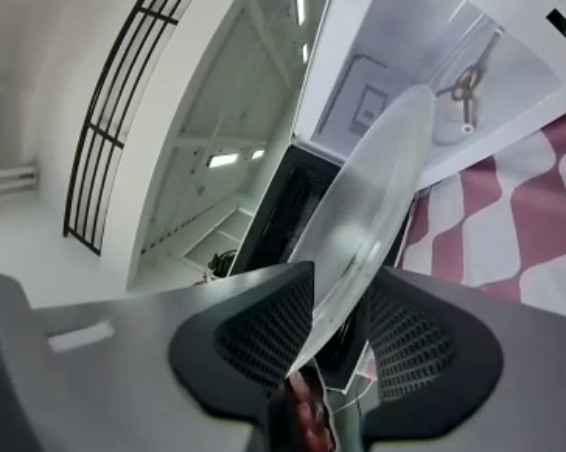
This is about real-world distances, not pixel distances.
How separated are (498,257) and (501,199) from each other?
6.4 cm

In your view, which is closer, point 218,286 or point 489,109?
point 218,286

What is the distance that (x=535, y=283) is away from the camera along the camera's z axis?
0.454 feet

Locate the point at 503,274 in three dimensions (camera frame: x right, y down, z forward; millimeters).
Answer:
(205, 63, 174)

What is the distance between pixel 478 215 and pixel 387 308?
0.22 metres

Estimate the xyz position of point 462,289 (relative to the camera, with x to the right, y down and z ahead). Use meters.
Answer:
(0.065, 0.028, 0.075)

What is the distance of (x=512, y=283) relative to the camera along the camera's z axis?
0.16 m

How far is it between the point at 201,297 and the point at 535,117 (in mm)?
293

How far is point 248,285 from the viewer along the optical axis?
0.10 metres

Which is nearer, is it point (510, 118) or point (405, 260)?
point (510, 118)

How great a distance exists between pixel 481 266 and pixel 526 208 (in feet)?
0.25

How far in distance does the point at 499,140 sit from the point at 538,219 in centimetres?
10.2

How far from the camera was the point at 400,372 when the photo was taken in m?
0.09

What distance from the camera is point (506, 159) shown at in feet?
0.60

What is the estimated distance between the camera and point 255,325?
0.09 m

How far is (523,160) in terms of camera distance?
161 mm

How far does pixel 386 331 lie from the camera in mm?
99

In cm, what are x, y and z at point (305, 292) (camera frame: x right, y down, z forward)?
(1.0, 3.1, 11.2)

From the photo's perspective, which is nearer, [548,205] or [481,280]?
[548,205]

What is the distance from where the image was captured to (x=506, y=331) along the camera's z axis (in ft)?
0.17

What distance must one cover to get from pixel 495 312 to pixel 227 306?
88 millimetres

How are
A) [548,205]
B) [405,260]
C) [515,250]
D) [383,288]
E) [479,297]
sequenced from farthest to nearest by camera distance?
1. [405,260]
2. [515,250]
3. [548,205]
4. [383,288]
5. [479,297]

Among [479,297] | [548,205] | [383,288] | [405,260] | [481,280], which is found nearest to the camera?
[479,297]
